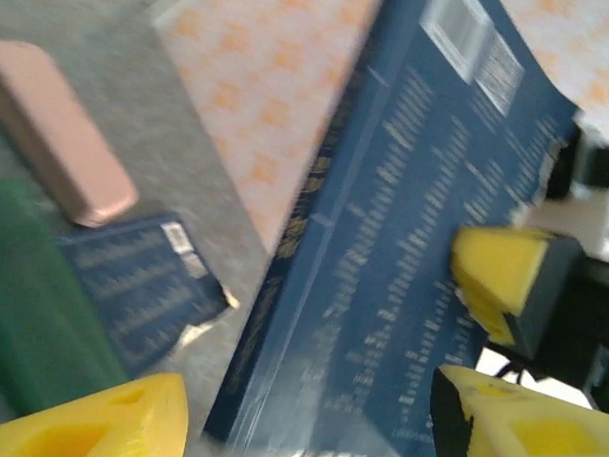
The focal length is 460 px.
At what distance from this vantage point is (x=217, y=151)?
0.724 meters

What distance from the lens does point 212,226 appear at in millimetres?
607

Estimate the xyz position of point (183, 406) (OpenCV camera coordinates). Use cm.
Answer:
(-2.3, 3.5, 9.0)

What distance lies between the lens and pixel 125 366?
362mm

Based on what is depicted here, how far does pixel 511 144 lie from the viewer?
198 millimetres

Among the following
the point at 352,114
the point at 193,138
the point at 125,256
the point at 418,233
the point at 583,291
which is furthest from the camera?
the point at 193,138

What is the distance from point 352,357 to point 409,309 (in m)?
0.032

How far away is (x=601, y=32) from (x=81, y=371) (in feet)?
2.382

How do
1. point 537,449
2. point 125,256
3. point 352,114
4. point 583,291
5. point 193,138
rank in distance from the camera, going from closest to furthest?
point 537,449 < point 352,114 < point 583,291 < point 125,256 < point 193,138

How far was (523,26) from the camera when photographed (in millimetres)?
640

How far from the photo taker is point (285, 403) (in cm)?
13.7

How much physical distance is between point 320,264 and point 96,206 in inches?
12.10

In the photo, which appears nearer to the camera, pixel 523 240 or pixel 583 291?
pixel 523 240

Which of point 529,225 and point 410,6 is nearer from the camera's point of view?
point 410,6

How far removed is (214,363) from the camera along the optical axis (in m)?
0.479

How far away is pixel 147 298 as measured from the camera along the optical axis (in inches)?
16.47

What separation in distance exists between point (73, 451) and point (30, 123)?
36.4 cm

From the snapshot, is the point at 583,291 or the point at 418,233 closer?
the point at 418,233

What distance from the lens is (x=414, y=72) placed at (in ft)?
0.495

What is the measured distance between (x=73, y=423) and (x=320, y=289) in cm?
7.9

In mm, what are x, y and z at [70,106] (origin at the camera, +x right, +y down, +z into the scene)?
(-208, -108, 409)

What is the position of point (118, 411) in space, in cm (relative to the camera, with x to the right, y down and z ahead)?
(-3.0, 2.9, 7.5)

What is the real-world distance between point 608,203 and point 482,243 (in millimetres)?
102
